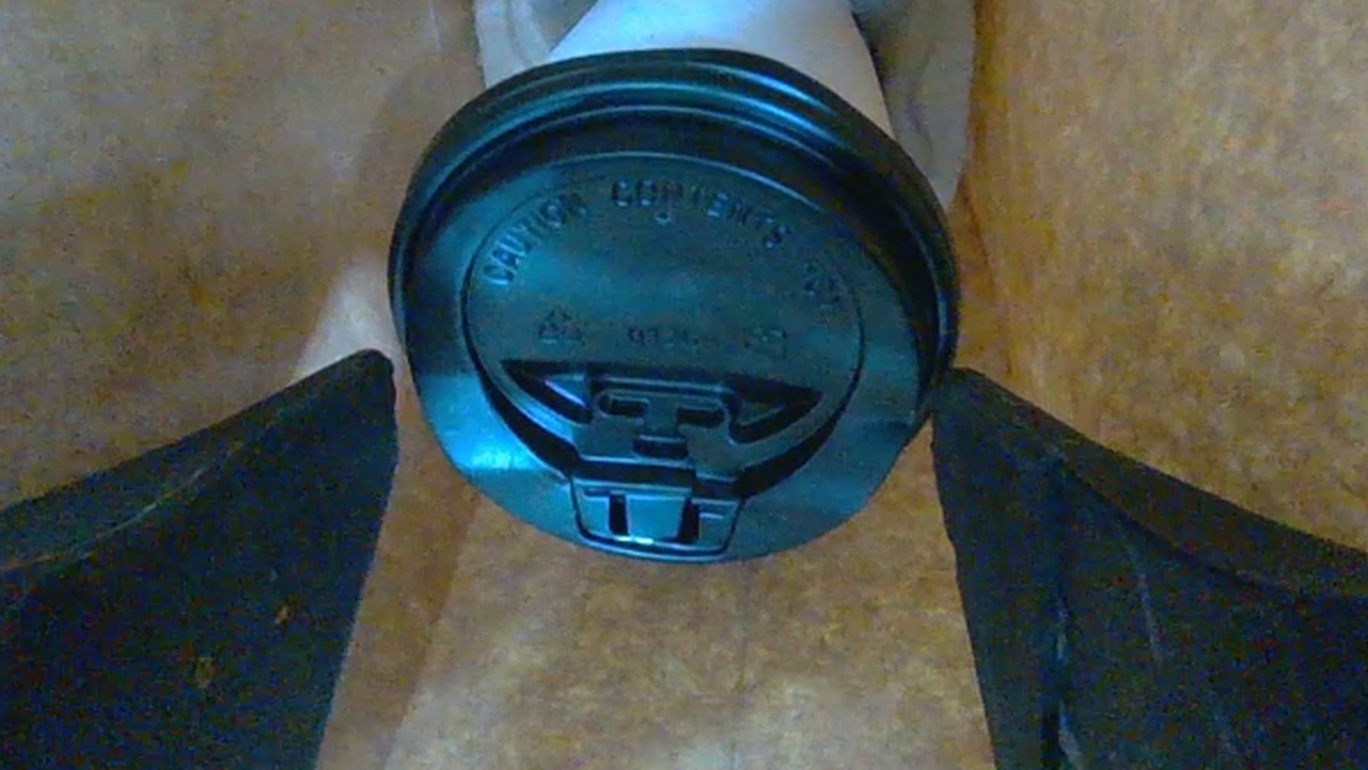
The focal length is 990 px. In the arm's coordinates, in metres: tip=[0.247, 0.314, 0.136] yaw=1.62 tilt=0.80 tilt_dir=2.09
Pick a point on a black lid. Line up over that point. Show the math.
Black lid: at (679, 287)
Going straight down, the gripper lands at: (661, 376)
Offset right in the picture: about -0.001 m
Offset up in the picture: about 0.020 m
Picture right, in the arm's axes = (cos(yaw), sin(yaw)) = (cos(1.62), sin(1.62)) = (-0.049, 0.999)
Picture up, in the arm's axes = (-sin(yaw), cos(yaw)) = (-0.999, -0.049)
Move = offset right * picture right + offset up * picture up = -0.001 * (-0.049, 0.999) + 0.020 * (-0.999, -0.049) = (-0.020, -0.002) m
Target = tip + move = (0.247, 0.314) + (-0.020, -0.002) = (0.227, 0.312) m
Distance to move = sqrt((-0.020)^2 + (-0.002)^2) = 0.02010 m
Lined up before the move (within 0.02 m)? 0.02010 >= 0.02, so no
